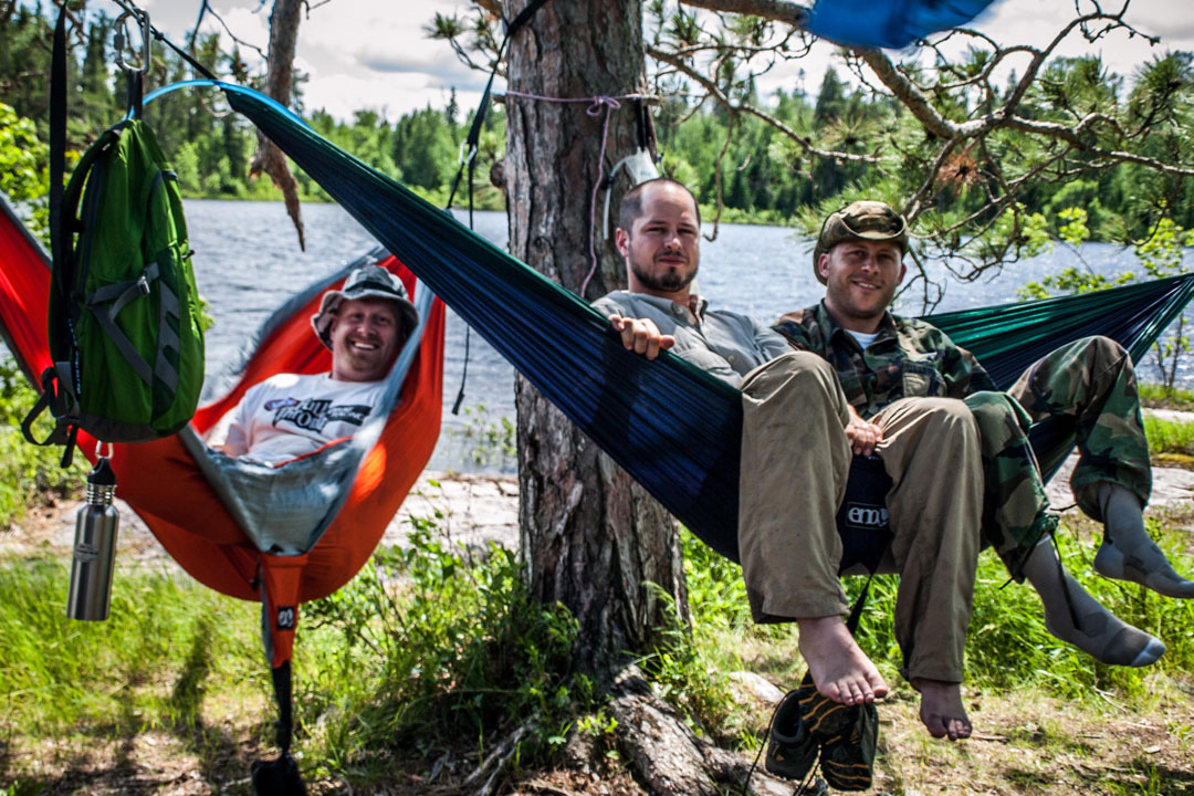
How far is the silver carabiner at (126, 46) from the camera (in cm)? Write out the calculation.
Edges: (133, 9), (132, 72)
Actual size ≈ 10.4 cm
Size in pixels = √((133 − 132)² + (72 − 9)²) = 63 px
Focal length ≈ 930 px
Depth = focal length × actual size ÷ size in pixels = 930 × 10.4 ÷ 63 = 153.5 cm
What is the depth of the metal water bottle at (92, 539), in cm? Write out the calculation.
Edges: (103, 456), (87, 621)
Actual size ≈ 28.0 cm
Size in pixels = √((103 − 87)² + (621 − 456)²) = 166 px
Depth = focal length × actual size ÷ size in pixels = 930 × 28.0 ÷ 166 = 156.9 cm
